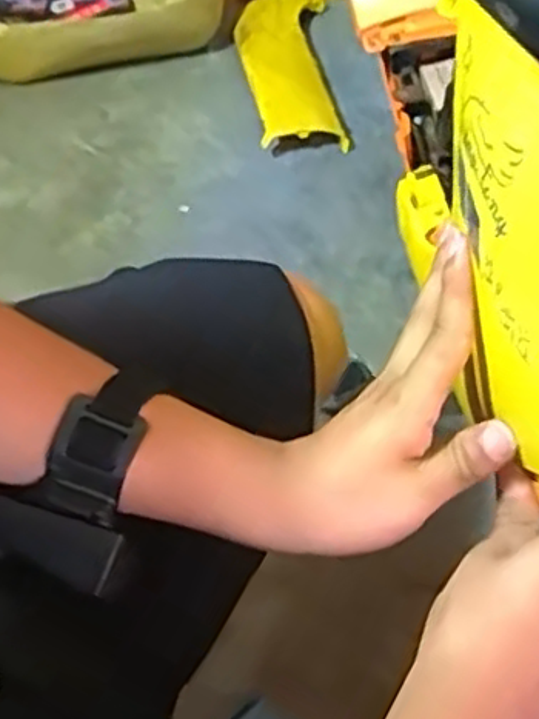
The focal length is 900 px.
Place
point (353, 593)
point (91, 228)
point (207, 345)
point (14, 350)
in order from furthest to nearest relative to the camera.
point (91, 228) → point (353, 593) → point (207, 345) → point (14, 350)

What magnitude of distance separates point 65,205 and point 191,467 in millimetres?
736

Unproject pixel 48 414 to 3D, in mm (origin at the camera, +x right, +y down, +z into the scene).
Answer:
(-105, 27, 436)

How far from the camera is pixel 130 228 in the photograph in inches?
42.00

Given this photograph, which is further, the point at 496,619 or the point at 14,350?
the point at 14,350

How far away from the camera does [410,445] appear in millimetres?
395

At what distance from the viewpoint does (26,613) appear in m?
0.410

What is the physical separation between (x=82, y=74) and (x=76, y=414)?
893mm

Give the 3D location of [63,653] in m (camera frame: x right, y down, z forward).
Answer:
(-0.096, 0.138, 0.420)

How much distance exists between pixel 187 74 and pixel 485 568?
98.2 centimetres

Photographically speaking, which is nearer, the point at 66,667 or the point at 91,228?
the point at 66,667

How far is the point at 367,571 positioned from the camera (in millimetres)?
730

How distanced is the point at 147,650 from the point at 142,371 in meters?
0.210

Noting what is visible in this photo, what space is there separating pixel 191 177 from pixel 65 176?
0.150m

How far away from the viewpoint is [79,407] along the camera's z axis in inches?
16.15

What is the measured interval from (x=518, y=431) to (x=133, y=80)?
0.965 meters

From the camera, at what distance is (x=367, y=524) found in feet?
1.274

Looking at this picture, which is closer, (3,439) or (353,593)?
(3,439)

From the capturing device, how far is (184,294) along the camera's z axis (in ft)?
1.989

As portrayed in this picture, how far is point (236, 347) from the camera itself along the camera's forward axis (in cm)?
60.6

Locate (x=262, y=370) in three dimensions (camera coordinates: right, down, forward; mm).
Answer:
(-4, 8, 605)

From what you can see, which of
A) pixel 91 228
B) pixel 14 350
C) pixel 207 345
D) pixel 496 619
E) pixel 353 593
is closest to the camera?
pixel 496 619

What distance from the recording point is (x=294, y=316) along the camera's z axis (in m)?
0.594
